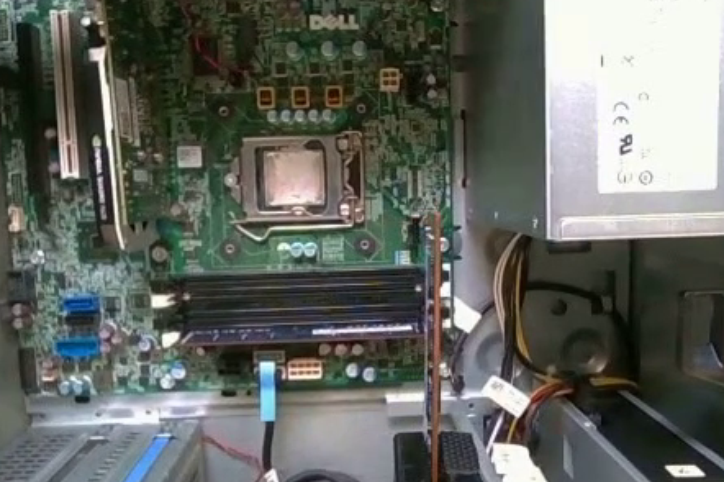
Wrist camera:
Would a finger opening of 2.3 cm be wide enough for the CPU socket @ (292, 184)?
no
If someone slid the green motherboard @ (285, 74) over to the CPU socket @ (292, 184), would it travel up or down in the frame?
down
